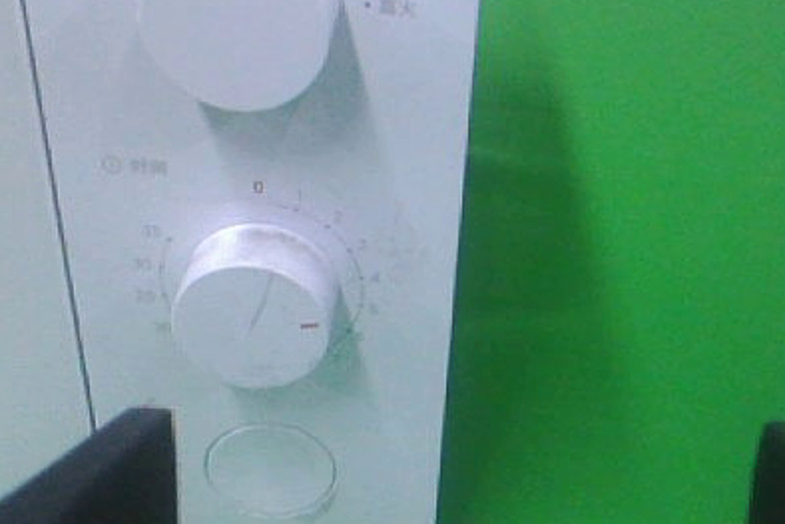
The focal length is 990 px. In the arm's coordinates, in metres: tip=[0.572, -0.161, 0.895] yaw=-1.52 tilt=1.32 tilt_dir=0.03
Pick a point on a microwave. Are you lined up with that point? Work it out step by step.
Microwave: pixel (158, 22)
Where the gripper would land if lowered straight down: below the image
Gap right in the image ~ -0.060 m
Gap up in the image ~ 0.101 m
Image right, in the arm's axes = (cos(yaw), sin(yaw)) = (cos(-1.52), sin(-1.52)) = (0.051, -0.999)
Image up, in the arm's axes = (-sin(yaw), cos(yaw)) = (0.999, 0.051)
Move = gap right * image right + gap up * image up = -0.060 * (0.051, -0.999) + 0.101 * (0.999, 0.051) = (0.098, 0.065) m
Target = tip + move = (0.572, -0.161) + (0.098, 0.065) = (0.670, -0.096) m
Length of the move = sqrt(0.098**2 + 0.065**2) = 0.118 m
Lined up (within 0.02 m)? 0.118 >= 0.02, so no
